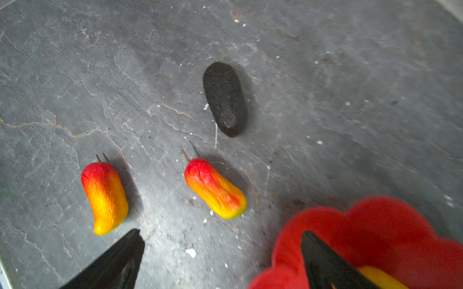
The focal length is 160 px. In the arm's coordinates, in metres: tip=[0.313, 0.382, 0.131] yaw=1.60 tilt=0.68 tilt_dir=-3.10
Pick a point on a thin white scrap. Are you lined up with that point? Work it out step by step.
Thin white scrap: at (190, 251)
Where the gripper would land, going straight down: (225, 208)
Gap right in the image ~ -0.044 m
Gap up in the image ~ -0.053 m
Image right, in the arm's axes = (cos(yaw), sin(yaw)) = (cos(1.60), sin(1.60)) = (-0.029, 1.000)
Image up, in the arm's axes = (-sin(yaw), cos(yaw)) = (-1.000, -0.029)
Move = gap right * image right + gap up * image up = -0.044 * (-0.029, 1.000) + (-0.053) * (-1.000, -0.029) = (0.054, -0.042) m
New position = tip + move = (0.313, 0.382) + (0.054, -0.042) = (0.367, 0.340) m
Distance to move = sqrt(0.054**2 + (-0.042)**2) = 0.068 m
Lined up (within 0.02 m)? 0.068 >= 0.02, so no
